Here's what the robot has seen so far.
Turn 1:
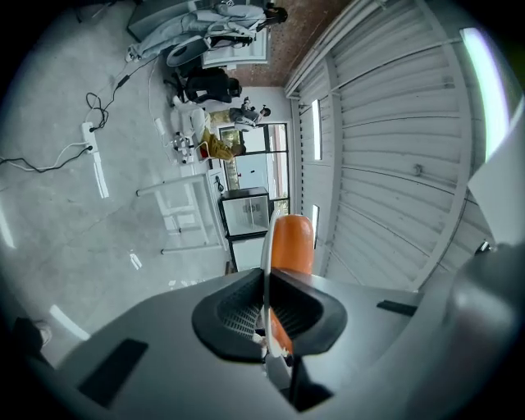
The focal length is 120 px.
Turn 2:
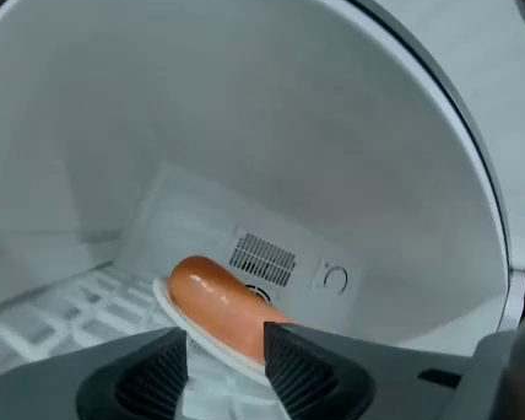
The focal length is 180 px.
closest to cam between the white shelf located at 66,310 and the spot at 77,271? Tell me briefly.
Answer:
The white shelf located at 66,310 is nearer.
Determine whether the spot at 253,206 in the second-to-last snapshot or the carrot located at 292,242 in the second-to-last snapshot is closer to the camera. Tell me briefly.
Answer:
The carrot located at 292,242 in the second-to-last snapshot is in front.
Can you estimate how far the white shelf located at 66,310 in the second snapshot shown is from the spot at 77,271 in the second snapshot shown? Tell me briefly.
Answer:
About 5 centimeters.
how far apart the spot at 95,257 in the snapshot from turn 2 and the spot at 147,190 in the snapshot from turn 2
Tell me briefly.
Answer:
About 10 centimeters apart.
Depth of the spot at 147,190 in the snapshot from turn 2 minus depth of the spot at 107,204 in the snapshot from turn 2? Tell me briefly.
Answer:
by 7 centimeters
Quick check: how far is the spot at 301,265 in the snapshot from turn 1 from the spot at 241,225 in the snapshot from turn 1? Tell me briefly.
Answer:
The distance is about 134 centimeters.
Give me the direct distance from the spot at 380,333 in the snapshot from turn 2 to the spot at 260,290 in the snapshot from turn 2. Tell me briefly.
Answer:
It's about 18 centimeters.
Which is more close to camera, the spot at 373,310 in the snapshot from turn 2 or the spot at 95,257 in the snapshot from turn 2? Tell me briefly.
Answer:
It looks like the spot at 95,257 in the snapshot from turn 2 is nearer.
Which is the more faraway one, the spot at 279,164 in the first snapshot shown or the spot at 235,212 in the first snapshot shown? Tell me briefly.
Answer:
The farther one is the spot at 279,164 in the first snapshot shown.
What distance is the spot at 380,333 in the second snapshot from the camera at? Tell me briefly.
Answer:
That's 21 centimeters.
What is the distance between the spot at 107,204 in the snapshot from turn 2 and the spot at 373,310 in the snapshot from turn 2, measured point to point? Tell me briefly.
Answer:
roughly 35 centimeters
